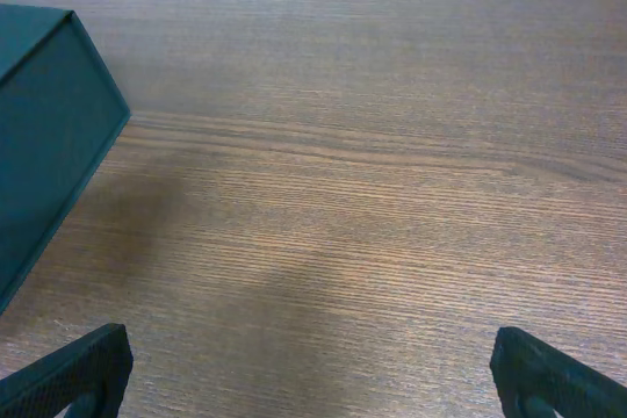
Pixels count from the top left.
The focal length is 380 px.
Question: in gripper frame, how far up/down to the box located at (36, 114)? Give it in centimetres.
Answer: 3.2 cm up

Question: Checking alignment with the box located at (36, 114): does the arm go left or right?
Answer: Left

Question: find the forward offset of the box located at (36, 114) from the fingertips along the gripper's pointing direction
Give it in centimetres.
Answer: Roughly 13.8 cm

